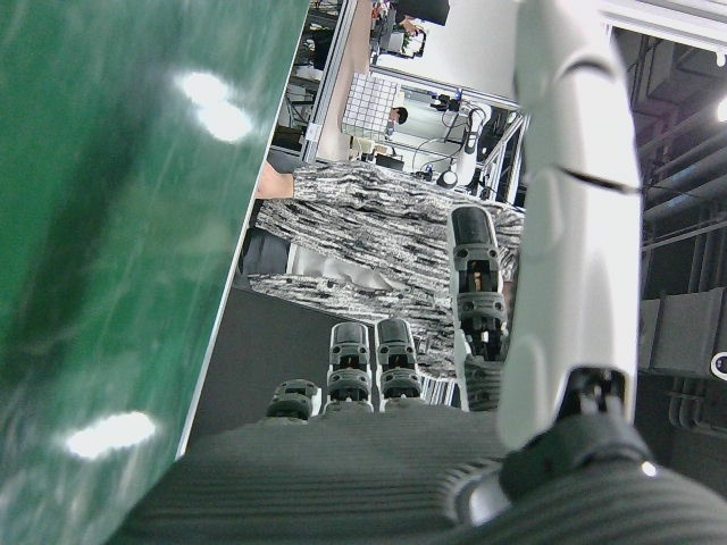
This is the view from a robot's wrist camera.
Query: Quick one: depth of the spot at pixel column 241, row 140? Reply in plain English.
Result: About 234 mm from the camera.
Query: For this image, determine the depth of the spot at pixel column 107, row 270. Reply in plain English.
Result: I'd say 128 mm.
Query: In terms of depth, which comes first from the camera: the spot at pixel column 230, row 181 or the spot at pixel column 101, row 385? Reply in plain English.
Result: I'd say the spot at pixel column 101, row 385.
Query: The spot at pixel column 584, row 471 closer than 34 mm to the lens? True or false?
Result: false
